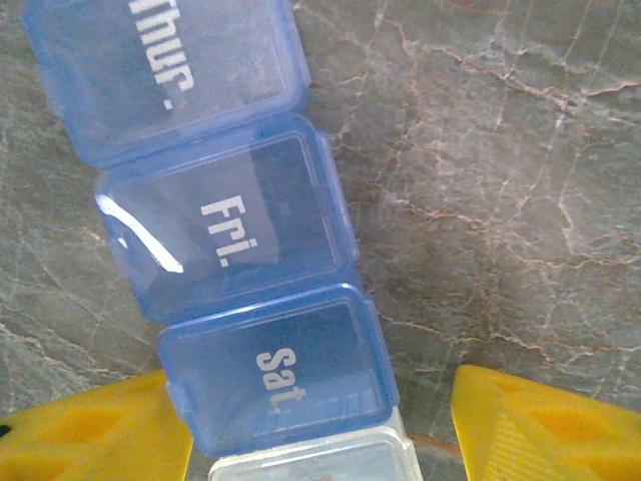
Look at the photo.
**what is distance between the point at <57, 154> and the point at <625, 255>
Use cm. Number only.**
12.7

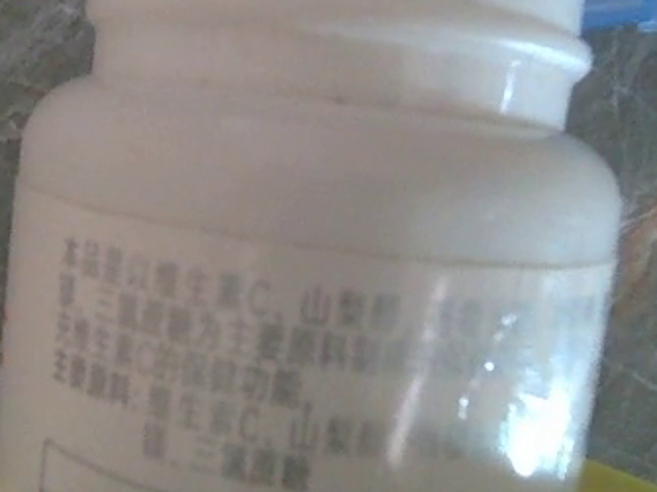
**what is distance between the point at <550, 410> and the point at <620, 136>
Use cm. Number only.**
6.1

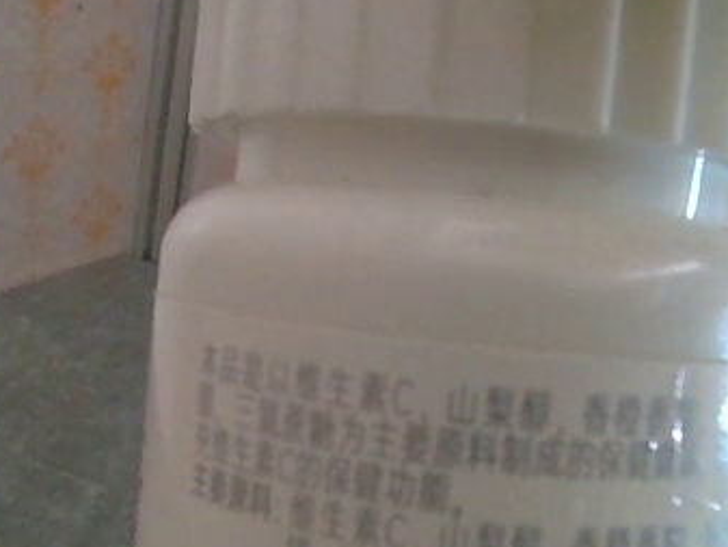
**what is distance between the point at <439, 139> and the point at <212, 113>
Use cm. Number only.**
1.9

